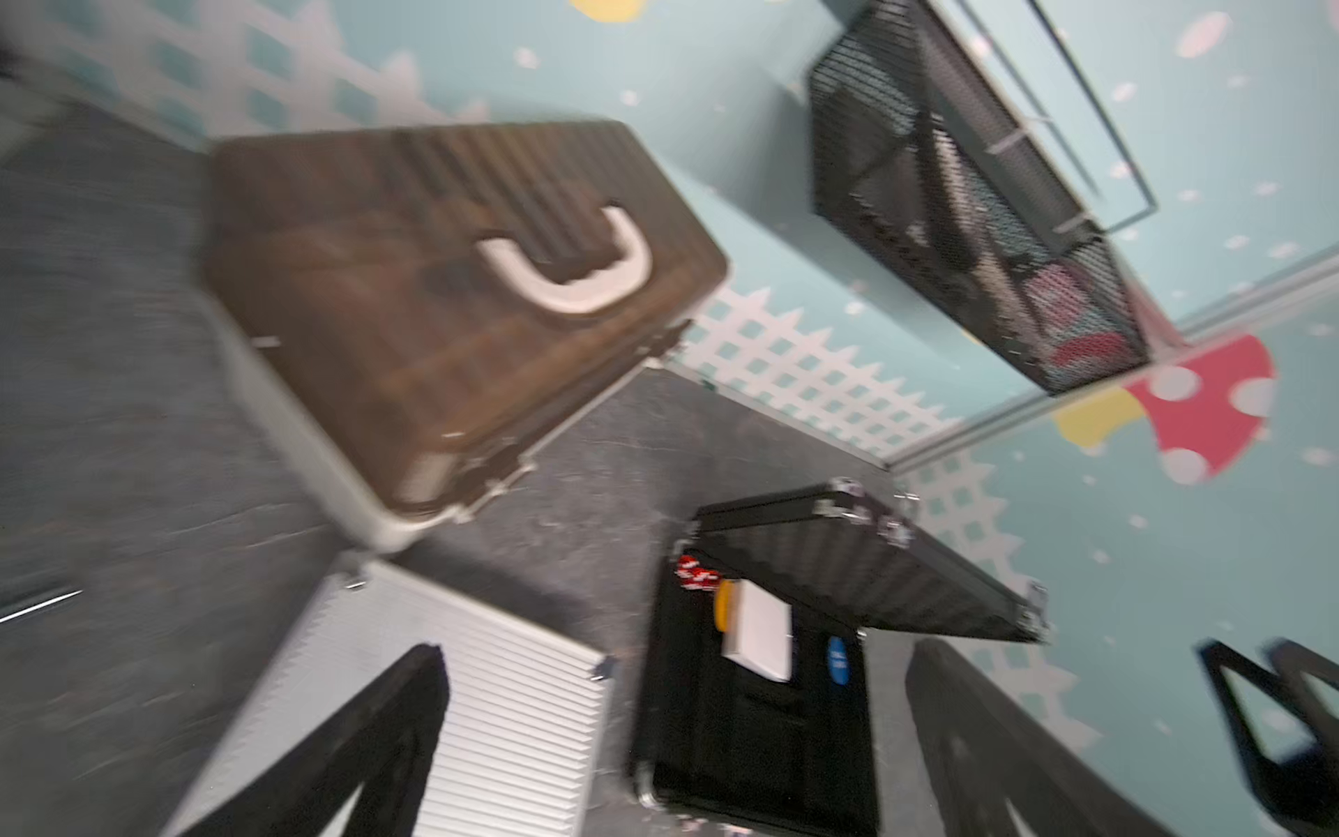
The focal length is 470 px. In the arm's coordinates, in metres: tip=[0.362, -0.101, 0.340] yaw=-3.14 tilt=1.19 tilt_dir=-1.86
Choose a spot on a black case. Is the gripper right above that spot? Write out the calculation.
Black case: at (750, 751)
Where the gripper would land: (395, 738)
Offset right in the picture ≈ 0.313 m
Offset up in the picture ≈ -0.003 m
Picture right, in the arm's axes = (cos(yaw), sin(yaw)) = (cos(-3.14), sin(-3.14)) = (-1.000, -0.002)
Picture up, in the arm's axes = (-sin(yaw), cos(yaw)) = (0.002, -1.000)
Move = offset right × picture right + offset up × picture up = 0.313 × (-1.000, -0.002) + (-0.003) × (0.002, -1.000) = (-0.313, 0.002) m
Target = tip + move = (0.362, -0.101) + (-0.313, 0.002) = (0.049, -0.099) m
Length of the move = √((-0.313)² + 0.002²) = 0.313 m
Lined up (within 0.02 m)? 0.313 ≥ 0.02, so no
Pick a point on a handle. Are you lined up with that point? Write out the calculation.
Handle: at (588, 294)
Where the gripper would land: (395, 738)
Offset right in the picture ≈ 0.009 m
Offset up in the picture ≈ 0.214 m
Picture right, in the arm's axes = (cos(yaw), sin(yaw)) = (cos(-3.14), sin(-3.14)) = (-1.000, -0.002)
Picture up, in the arm's axes = (-sin(yaw), cos(yaw)) = (0.002, -1.000)
Move = offset right × picture right + offset up × picture up = 0.009 × (-1.000, -0.002) + 0.214 × (0.002, -1.000) = (-0.009, -0.214) m
Target = tip + move = (0.362, -0.101) + (-0.009, -0.214) = (0.353, -0.315) m
Length of the move = √((-0.009)² + (-0.214)²) = 0.214 m
Lined up (within 0.02 m)? 0.214 ≥ 0.02, so no
